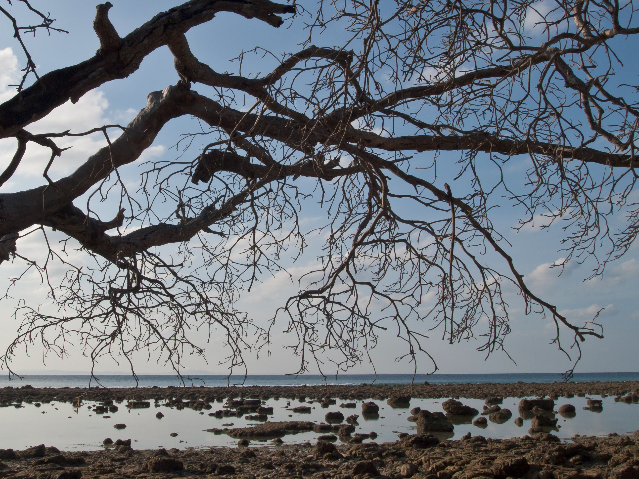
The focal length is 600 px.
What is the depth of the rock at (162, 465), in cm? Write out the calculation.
Endpoints: (146, 464), (183, 464)
Physical span: about 37.9 cm
Apparent span = 183 - 146 = 37 px
Distance = focal length * physical span / apparent span = 600 * 37.9 / 37 = 614.6 cm
